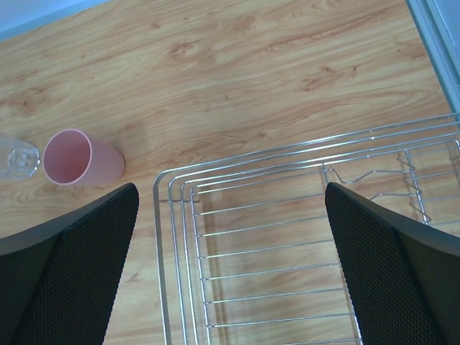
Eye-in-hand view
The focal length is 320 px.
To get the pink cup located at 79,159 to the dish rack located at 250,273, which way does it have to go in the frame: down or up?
down
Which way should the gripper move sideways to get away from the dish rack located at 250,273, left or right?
left
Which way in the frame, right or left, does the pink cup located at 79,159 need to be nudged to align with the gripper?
right
